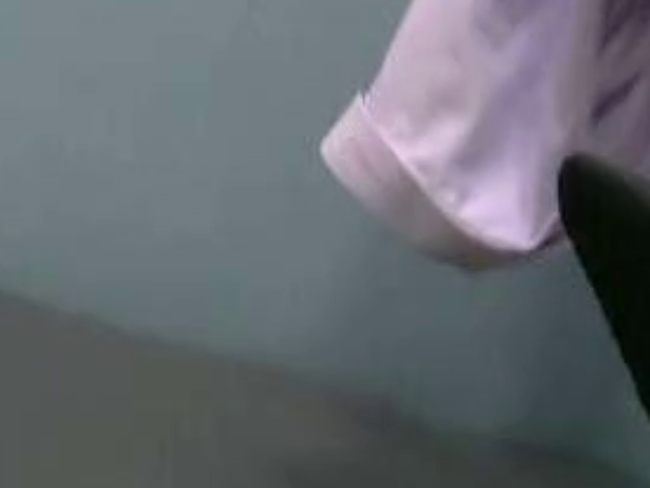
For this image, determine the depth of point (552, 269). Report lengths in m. 0.769 m
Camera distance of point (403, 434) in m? 0.737 m
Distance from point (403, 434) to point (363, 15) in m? 0.295 m
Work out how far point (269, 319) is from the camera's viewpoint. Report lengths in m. 0.802 m
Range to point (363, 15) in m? 0.719 m
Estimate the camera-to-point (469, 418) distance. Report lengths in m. 0.818 m
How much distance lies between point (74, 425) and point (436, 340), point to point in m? 0.374 m
